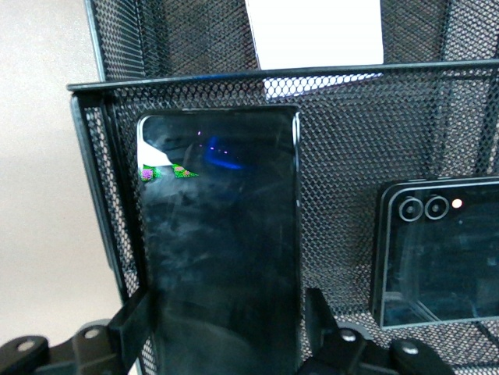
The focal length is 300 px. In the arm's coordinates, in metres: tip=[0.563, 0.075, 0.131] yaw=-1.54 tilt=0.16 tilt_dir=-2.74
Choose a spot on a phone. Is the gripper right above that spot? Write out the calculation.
Phone: at (435, 269)
Going straight down, the gripper lands at: (231, 298)
Error right in the image ~ 0.111 m
Error up in the image ~ 0.015 m
Image right, in the arm's axes = (cos(yaw), sin(yaw)) = (cos(-1.54), sin(-1.54)) = (0.031, -1.000)
Image up, in the arm's axes = (-sin(yaw), cos(yaw)) = (1.000, 0.031)
Move = error right * image right + error up * image up = 0.111 * (0.031, -1.000) + 0.015 * (1.000, 0.031) = (0.018, -0.111) m
Goal = tip + move = (0.563, 0.075) + (0.018, -0.111) = (0.581, -0.036) m
Distance to move = sqrt(0.018**2 + (-0.111)**2) = 0.112 m
Lined up (within 0.02 m)? 0.112 >= 0.02, so no
